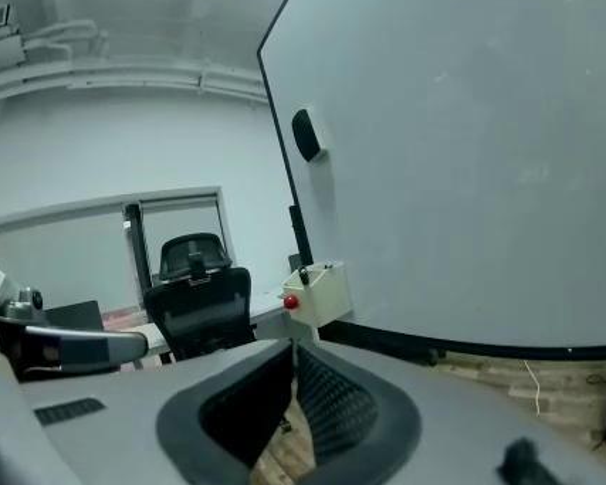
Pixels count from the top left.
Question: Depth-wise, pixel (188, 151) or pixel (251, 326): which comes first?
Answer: It's pixel (251, 326).

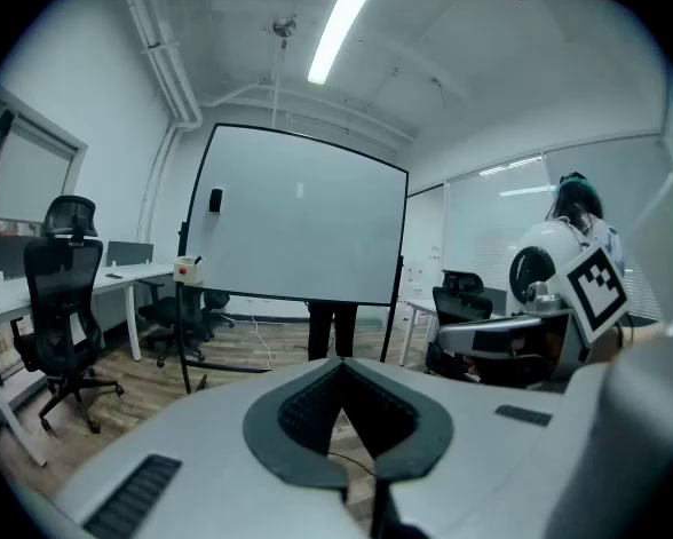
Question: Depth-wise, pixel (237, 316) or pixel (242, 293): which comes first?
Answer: It's pixel (242, 293).

